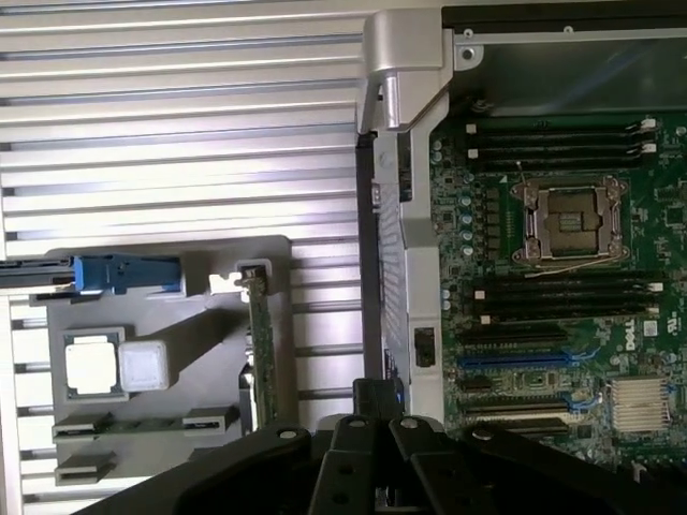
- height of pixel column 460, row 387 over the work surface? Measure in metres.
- Its height is 0.020 metres.
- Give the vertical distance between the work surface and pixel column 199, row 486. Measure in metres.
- Its height is 0.296 metres.
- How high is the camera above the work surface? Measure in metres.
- The camera is at 0.380 metres.
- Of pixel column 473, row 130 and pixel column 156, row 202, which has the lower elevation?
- It's pixel column 156, row 202.
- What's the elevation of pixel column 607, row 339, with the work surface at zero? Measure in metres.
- It's 0.019 metres up.
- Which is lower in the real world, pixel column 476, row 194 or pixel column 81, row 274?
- It's pixel column 476, row 194.
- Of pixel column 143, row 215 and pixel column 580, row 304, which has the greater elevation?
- Pixel column 580, row 304 is higher.
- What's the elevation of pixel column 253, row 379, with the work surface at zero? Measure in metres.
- Its height is 0.077 metres.
